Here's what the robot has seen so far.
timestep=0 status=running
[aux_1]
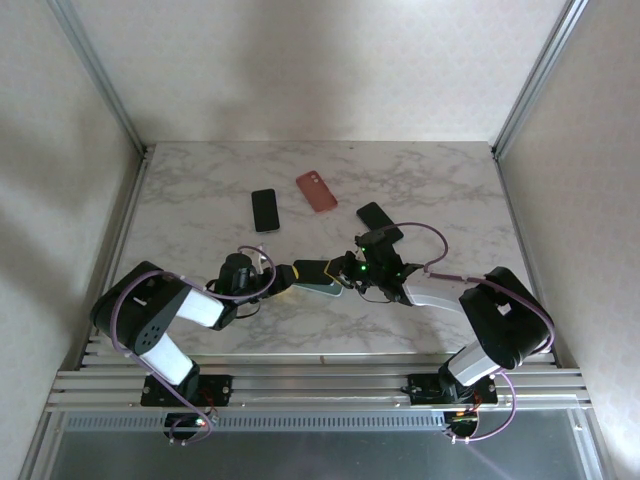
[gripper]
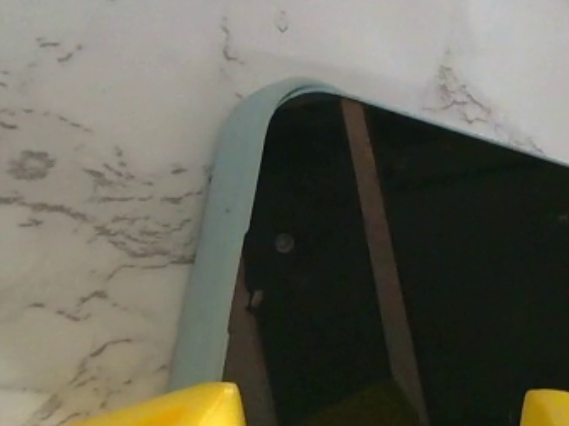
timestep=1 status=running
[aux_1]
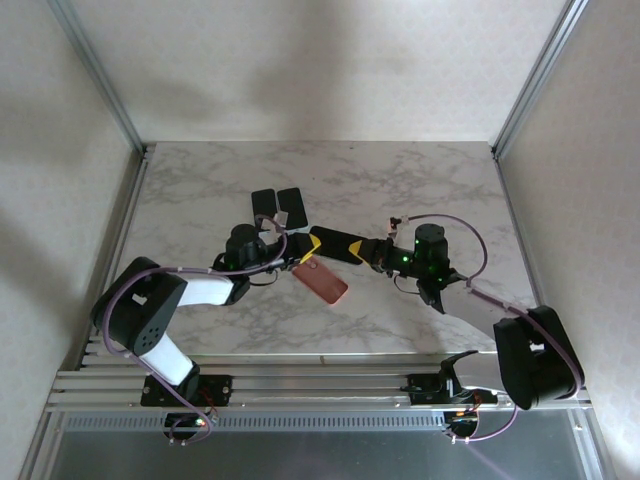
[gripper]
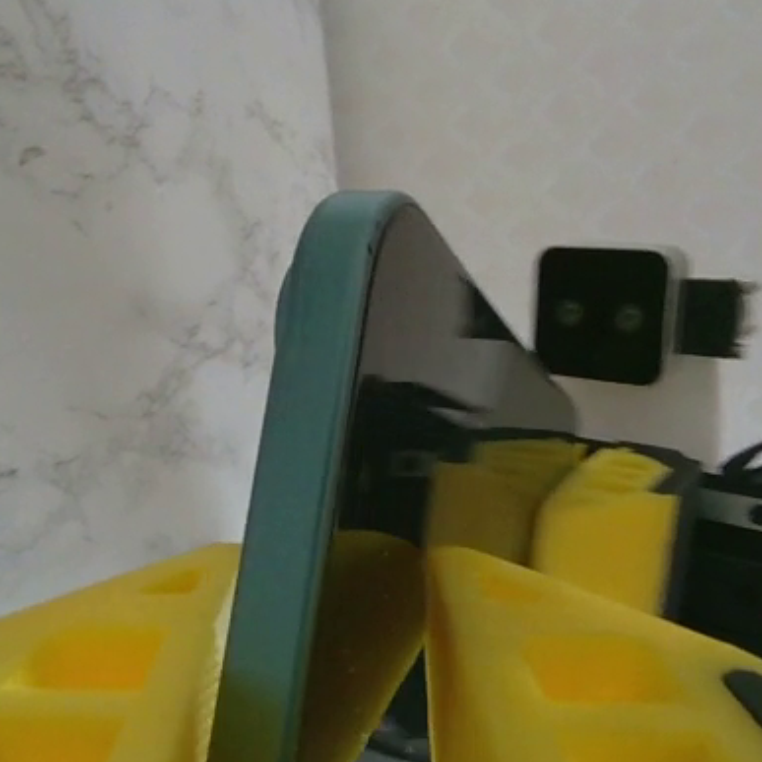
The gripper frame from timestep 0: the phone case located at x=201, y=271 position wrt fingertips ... 2.8 cm left / 1.5 cm up / 1.6 cm forward
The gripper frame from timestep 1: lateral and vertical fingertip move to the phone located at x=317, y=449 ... 0.2 cm left / 3.1 cm up
